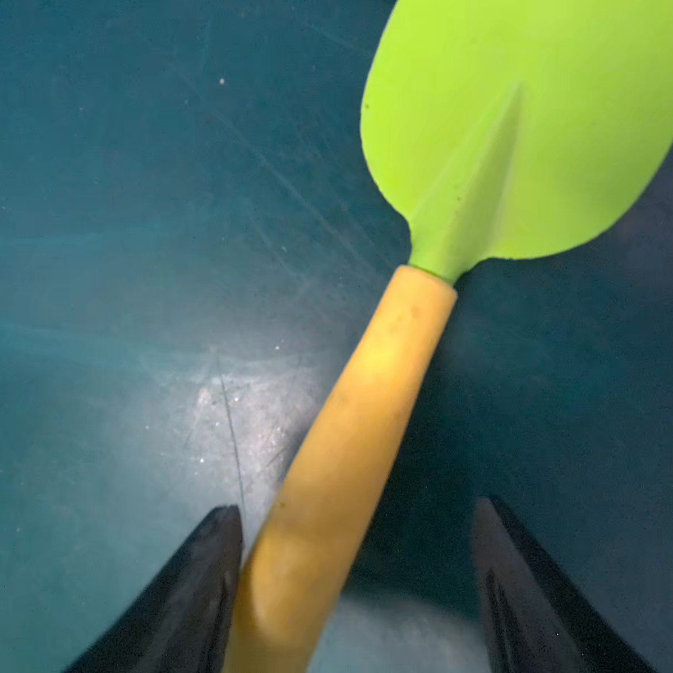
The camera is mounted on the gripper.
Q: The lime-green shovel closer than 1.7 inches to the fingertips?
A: no
